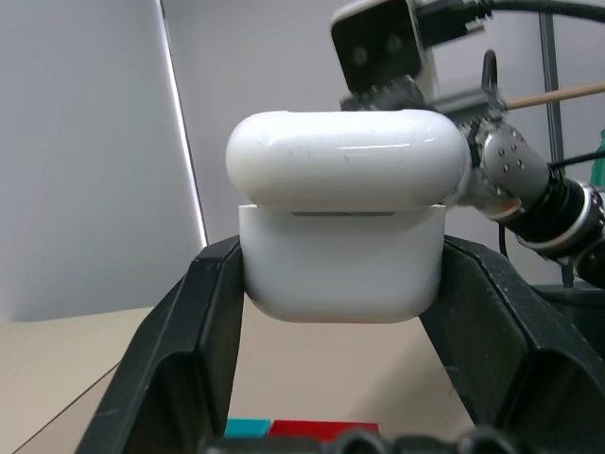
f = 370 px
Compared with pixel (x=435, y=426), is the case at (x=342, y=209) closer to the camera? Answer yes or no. yes
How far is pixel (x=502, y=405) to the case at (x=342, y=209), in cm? It's about 4.6 cm.
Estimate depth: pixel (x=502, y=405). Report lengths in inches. Roughly 2.5 in from the viewpoint.
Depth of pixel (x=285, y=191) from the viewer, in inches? 3.0 in from the camera.
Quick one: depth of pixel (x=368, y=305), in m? It's 0.086 m away.
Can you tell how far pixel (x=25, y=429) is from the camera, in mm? Roughly 350 mm.
